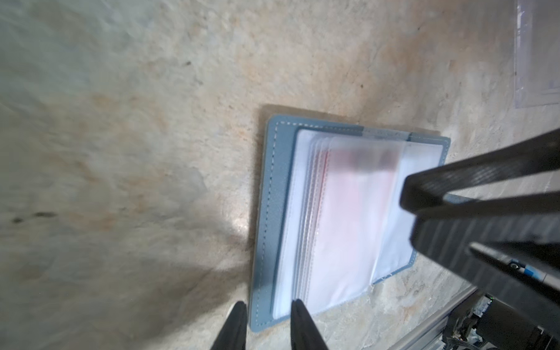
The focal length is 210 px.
sensor-to-pixel (269, 27) distance (centimeters): 8.3
pixel (47, 235) camera distance (centimeters): 5.7
spatial distance pixel (100, 288) to pixel (47, 235) (centimeters): 2.4
pixel (71, 343) z-depth (centimeters): 6.5
pixel (471, 6) z distance from camera (centimeters): 15.4
distance from camera to pixel (108, 159) (centimeters): 6.2
lens-to-pixel (87, 227) distance (centimeters): 6.2
